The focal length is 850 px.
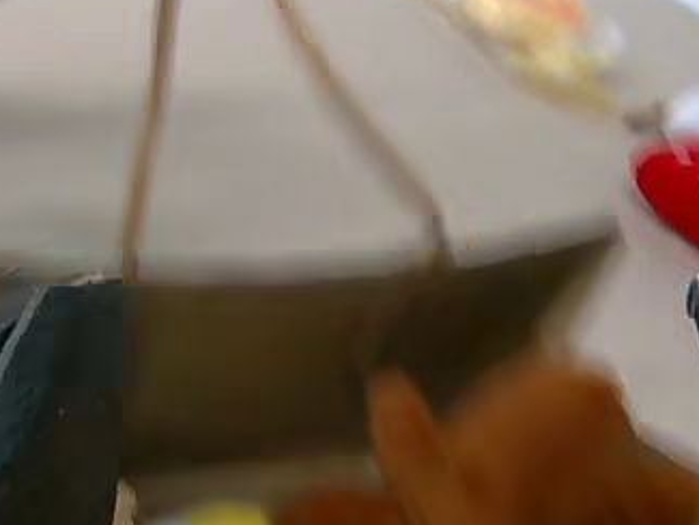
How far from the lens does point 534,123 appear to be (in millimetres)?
541

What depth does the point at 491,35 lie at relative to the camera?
0.622 meters

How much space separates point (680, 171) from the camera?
0.481 metres

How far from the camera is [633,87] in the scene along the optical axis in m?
0.599

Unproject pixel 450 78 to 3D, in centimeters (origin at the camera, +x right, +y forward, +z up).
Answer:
(6.7, 56.5, 12.3)

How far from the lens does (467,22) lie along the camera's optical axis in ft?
2.068

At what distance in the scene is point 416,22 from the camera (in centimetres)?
61.6

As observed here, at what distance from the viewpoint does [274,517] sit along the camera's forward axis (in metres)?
0.289

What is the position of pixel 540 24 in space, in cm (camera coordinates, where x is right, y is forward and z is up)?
(14.0, 61.7, 17.4)

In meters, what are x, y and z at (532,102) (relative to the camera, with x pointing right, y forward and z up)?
(0.121, 0.562, 0.107)

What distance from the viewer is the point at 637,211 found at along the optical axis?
1.593 ft

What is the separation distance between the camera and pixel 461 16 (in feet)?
2.093
